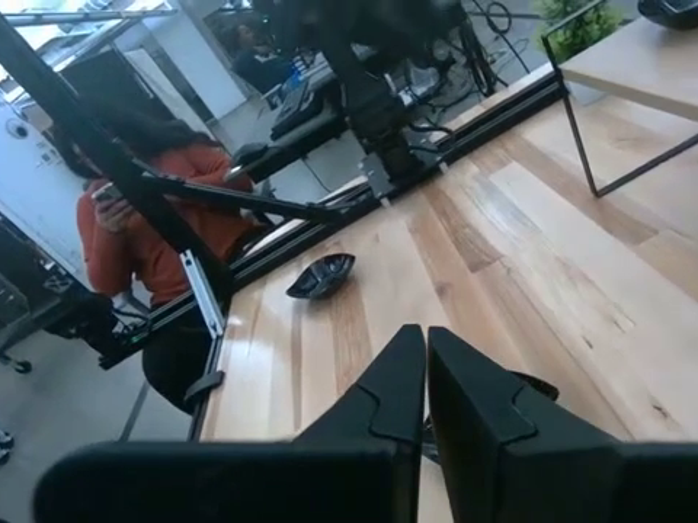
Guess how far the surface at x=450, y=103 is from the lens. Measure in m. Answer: 3.289
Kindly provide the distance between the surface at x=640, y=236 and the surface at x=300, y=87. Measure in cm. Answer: 112.9
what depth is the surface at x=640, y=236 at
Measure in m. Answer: 0.415
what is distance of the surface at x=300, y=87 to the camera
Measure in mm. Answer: 1360
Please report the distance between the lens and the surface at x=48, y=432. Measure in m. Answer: 2.687
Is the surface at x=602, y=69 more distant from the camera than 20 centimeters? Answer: yes
